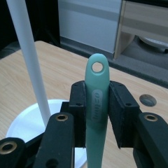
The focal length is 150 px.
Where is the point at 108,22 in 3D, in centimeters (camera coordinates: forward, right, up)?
(149.3, 23.7, 60.2)

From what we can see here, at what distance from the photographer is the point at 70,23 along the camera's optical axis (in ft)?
5.73

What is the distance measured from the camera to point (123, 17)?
142.1 cm

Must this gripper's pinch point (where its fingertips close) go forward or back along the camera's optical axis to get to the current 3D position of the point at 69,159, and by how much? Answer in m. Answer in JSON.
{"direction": "back", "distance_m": 0.065}

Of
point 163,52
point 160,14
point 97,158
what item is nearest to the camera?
point 97,158

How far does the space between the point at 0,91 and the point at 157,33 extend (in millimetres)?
1342

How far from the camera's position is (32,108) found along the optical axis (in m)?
0.41

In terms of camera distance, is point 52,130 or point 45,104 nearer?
point 52,130

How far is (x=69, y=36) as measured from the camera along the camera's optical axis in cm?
186.2

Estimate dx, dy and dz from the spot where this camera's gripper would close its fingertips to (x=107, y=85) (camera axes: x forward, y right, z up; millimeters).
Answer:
(-10, 7, 5)

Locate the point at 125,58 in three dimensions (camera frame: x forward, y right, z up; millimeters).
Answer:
(1789, 481, 300)

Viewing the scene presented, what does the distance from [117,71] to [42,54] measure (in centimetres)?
31.4

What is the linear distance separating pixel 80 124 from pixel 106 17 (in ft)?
5.11

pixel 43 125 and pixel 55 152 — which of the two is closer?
pixel 55 152

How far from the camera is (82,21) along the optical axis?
164.3 centimetres

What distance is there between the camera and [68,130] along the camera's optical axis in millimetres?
61

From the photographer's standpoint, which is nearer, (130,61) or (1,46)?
(1,46)

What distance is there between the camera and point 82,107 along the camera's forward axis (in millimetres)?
75

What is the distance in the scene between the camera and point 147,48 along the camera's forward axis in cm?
196.6

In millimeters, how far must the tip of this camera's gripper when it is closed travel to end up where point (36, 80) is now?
151

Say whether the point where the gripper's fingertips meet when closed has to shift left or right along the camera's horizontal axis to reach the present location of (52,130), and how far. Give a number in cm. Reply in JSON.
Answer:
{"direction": "left", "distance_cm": 2.1}

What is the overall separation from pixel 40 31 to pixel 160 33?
1180 millimetres

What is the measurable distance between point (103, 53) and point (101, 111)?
1674 millimetres

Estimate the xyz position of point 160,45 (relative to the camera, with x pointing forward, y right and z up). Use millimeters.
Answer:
(1806, 913, 463)

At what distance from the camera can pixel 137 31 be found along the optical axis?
1.43 meters

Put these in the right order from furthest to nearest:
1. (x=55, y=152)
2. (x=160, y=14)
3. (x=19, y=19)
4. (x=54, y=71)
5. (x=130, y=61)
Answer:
(x=130, y=61) → (x=160, y=14) → (x=54, y=71) → (x=19, y=19) → (x=55, y=152)

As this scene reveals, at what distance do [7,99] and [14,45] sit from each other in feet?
5.17
